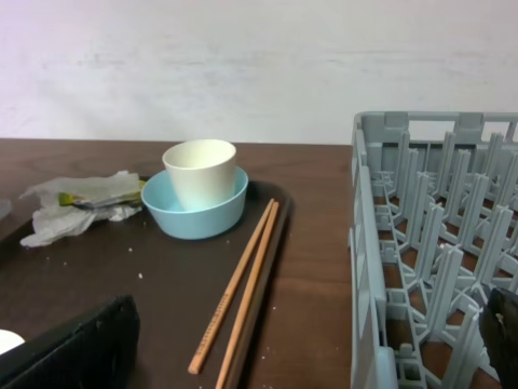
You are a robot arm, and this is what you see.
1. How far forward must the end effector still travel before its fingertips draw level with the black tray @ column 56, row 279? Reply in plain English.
The along-axis distance from the fingertips to the black tray @ column 56, row 279 works out to 7.8 in.
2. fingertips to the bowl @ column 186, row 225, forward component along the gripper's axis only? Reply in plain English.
Ignoring sideways offset, the bowl @ column 186, row 225 is ahead of the fingertips along the tool axis by 9.7 in.
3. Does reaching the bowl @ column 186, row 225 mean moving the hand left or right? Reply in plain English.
The side of the gripper that the bowl @ column 186, row 225 is on is the left.
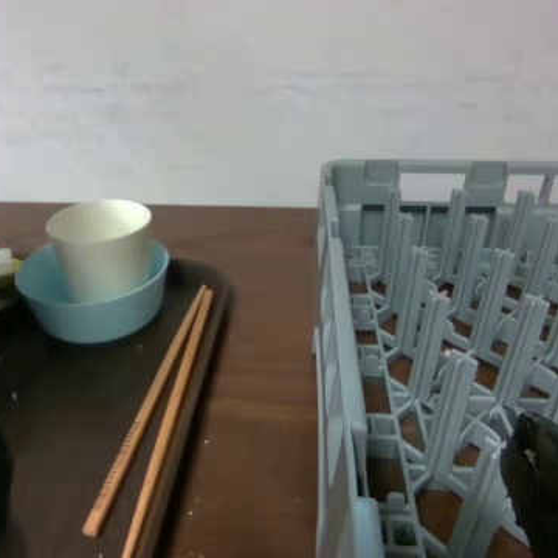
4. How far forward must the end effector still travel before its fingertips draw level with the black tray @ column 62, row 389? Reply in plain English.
The along-axis distance from the fingertips to the black tray @ column 62, row 389 works out to 8.2 in.
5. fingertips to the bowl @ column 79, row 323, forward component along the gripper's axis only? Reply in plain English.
Ignoring sideways offset, the bowl @ column 79, row 323 is ahead of the fingertips along the tool axis by 9.7 in.
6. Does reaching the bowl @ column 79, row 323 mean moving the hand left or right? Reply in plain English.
The side of the gripper that the bowl @ column 79, row 323 is on is the left.
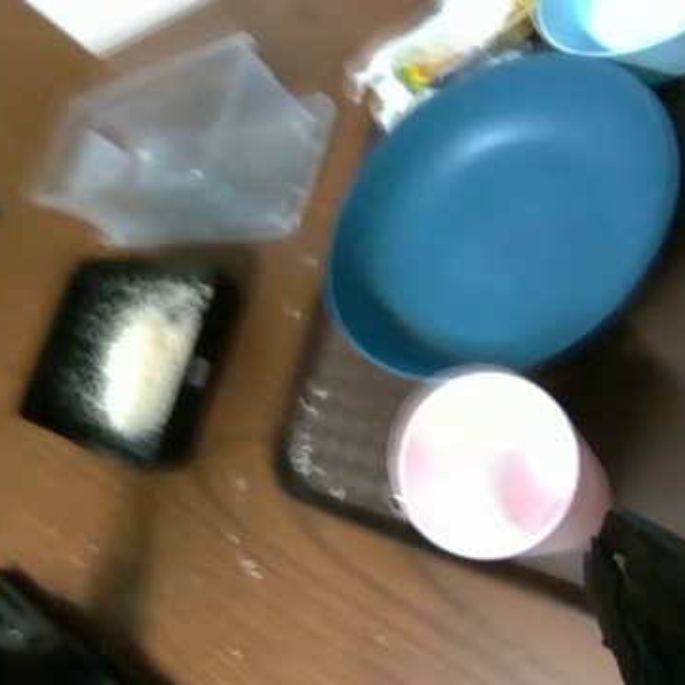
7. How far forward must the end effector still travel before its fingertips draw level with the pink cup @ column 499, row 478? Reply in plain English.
The along-axis distance from the fingertips to the pink cup @ column 499, row 478 works out to 6.7 in.
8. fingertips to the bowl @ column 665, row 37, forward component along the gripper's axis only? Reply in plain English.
Ignoring sideways offset, the bowl @ column 665, row 37 is ahead of the fingertips along the tool axis by 10.9 in.
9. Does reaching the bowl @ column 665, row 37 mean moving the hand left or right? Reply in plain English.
The side of the gripper that the bowl @ column 665, row 37 is on is the right.
